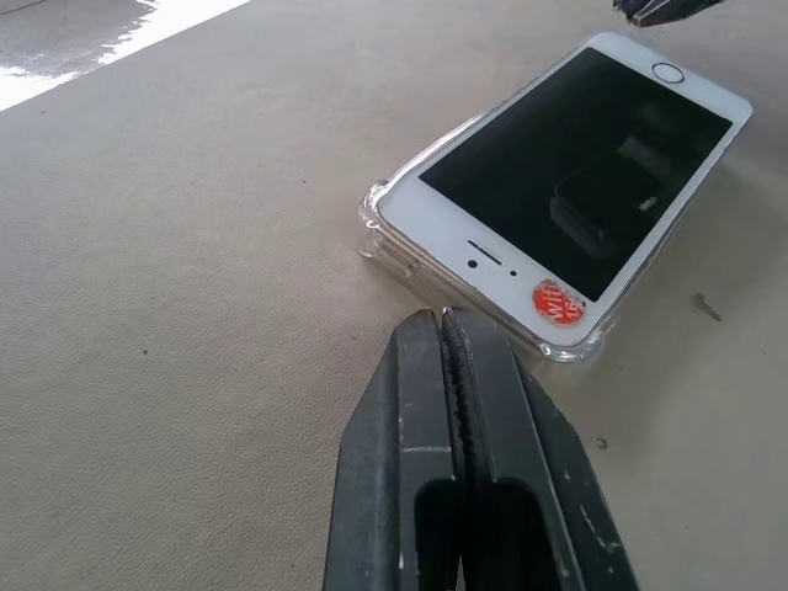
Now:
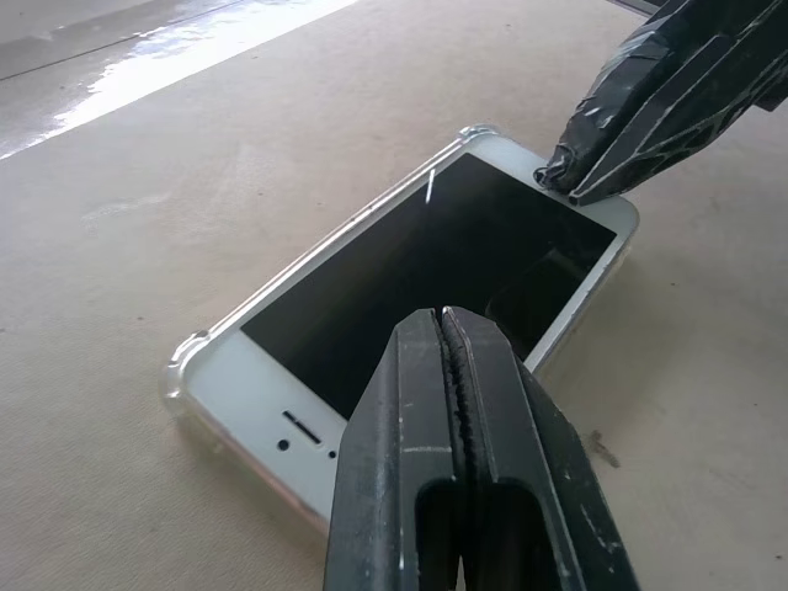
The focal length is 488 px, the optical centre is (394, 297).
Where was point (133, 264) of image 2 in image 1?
[287, 138]
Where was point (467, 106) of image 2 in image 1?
[551, 22]
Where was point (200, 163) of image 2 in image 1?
[323, 58]
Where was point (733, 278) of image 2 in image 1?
out of view
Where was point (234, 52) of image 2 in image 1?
out of view
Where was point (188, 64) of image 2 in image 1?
out of view
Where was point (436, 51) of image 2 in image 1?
out of view
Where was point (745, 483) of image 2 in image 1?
out of view
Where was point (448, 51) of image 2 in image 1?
out of view
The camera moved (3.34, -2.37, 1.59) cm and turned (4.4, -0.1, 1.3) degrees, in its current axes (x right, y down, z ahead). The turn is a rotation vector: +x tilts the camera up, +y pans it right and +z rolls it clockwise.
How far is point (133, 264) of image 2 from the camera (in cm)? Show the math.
Same point in image 1: (287, 138)
Lens distortion: small
With the camera's turn undone = (287, 138) rotated by (-4.4, 0.1, -1.3) degrees = (287, 181)
Parallax in x = 287 - 133 = 154 px
Pixels from centre = 287 - 394 = -107 px
Depth = (focal length · move right - pixels from centre · move ahead) / parallax = (488 · 3.34 - (-107) · 1.59) / 154 = (1629.92 - (-170.13)) / 154 = 1800.05 / 154 = 11.7 cm
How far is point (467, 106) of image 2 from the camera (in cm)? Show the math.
Same point in image 1: (551, 22)
Lens distortion: small
With the camera's turn undone = (551, 22) rotated by (-4.4, 0.1, -1.3) degrees = (540, 66)
Parallax in x = 540 - 467 = 73 px
Pixels from centre = 540 - 394 = 146 px
Depth = (focal length · move right - pixels from centre · move ahead) / parallax = (488 · 3.34 - 146 · 1.59) / 73 = (1629.92 - 232.14) / 73 = 1397.78 / 73 = 19.1 cm
